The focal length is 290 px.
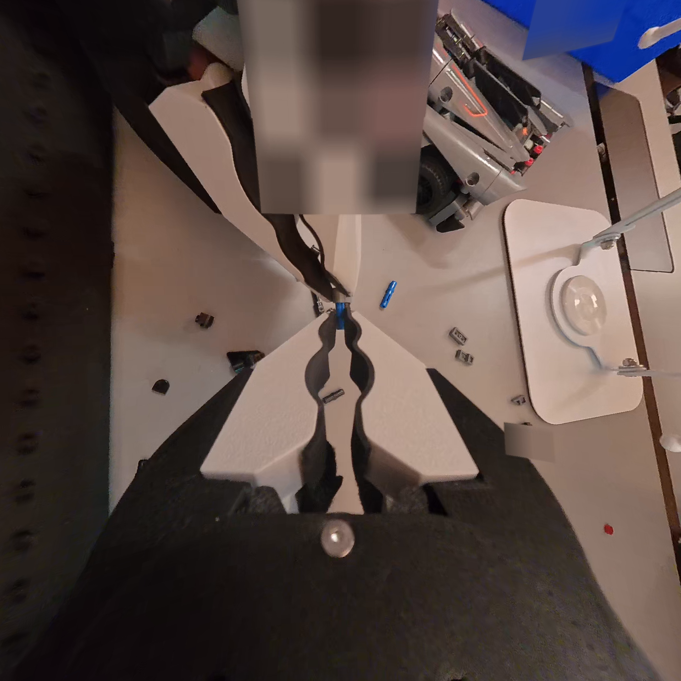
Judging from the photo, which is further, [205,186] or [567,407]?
[567,407]

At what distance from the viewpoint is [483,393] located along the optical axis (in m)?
0.25

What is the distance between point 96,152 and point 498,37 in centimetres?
42.3

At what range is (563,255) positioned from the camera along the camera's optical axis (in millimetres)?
304

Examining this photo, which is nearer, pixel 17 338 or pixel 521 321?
pixel 17 338

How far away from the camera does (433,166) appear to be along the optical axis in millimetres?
211

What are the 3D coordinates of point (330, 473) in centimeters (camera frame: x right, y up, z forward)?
(-0.7, -9.4, 20.1)

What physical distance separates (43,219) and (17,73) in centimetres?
8.3

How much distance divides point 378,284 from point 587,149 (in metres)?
0.35

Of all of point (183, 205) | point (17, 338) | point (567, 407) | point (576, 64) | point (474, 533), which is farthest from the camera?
point (576, 64)

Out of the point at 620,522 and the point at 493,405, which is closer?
the point at 493,405

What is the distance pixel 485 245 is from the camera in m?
0.28

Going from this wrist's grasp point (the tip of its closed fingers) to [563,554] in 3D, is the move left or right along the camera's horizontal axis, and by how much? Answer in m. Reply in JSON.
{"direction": "right", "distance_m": 0.039}

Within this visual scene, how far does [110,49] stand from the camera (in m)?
0.09

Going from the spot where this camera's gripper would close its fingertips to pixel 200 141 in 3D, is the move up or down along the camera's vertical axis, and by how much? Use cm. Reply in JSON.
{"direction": "up", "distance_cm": 5.8}

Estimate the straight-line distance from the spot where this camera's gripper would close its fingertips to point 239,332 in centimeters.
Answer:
8.1

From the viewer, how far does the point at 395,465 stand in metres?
0.07

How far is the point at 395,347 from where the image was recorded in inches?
4.12

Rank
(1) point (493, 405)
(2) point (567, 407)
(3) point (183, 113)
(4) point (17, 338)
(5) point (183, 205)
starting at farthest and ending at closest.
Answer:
(2) point (567, 407) > (1) point (493, 405) > (5) point (183, 205) > (4) point (17, 338) > (3) point (183, 113)

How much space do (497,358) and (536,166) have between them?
0.23m

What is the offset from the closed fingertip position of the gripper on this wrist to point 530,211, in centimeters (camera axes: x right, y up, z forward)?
(19.6, 11.9, 14.4)

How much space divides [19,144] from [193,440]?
202 mm

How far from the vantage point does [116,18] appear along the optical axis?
8.3cm

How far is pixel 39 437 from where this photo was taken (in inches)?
5.46

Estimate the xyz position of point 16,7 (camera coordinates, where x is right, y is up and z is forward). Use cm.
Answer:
(-18.0, 18.5, 15.9)

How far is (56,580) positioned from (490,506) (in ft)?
0.65

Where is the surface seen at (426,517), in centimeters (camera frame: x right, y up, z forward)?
(1.6, -3.2, 5.2)
